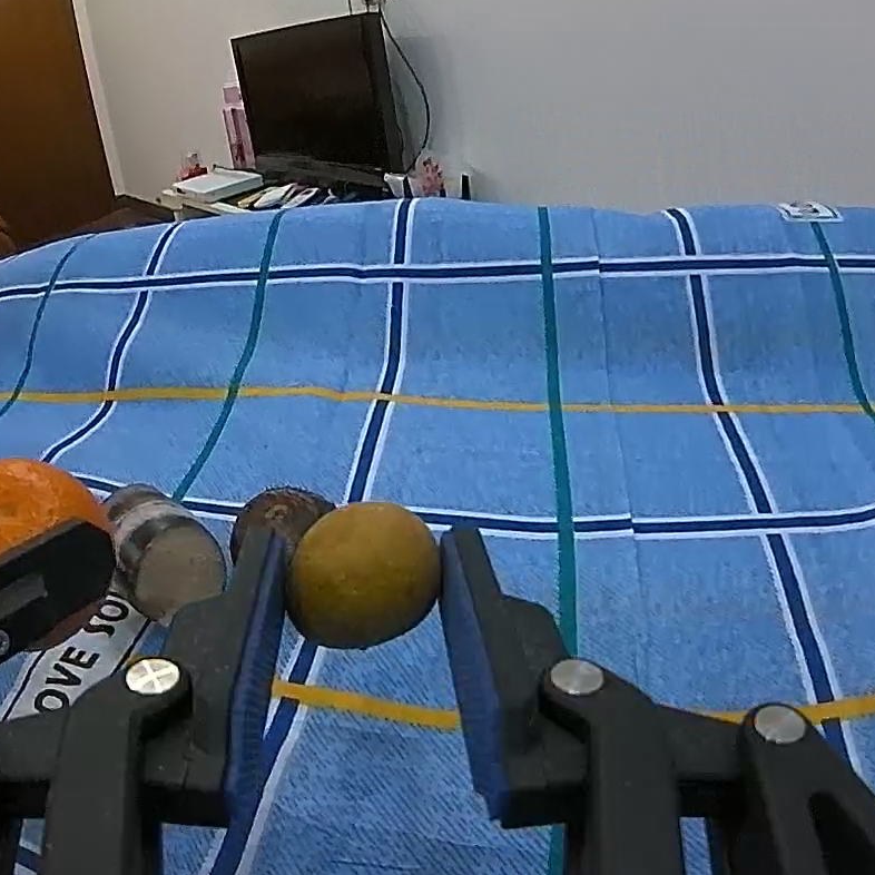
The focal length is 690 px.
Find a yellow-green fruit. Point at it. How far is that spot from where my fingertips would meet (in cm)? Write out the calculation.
Where the fingertips would meet: pixel (361, 559), depth ≈ 12.9 cm
Yellow-green fruit: pixel (363, 580), depth ≈ 10.8 cm
Ahead = object depth − fingertip depth = 10.8 − 12.9 = -2.1 cm
Right of the fingertips ≈ 0.0 cm
Down from the fingertips ≈ -0.2 cm
Straight-line distance = √(ahead² + right² + down²) = √((-2.1)² + 0.0² + (-0.2)²) = 2.1 cm
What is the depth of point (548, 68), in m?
1.382
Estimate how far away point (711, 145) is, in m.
1.147
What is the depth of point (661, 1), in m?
1.091
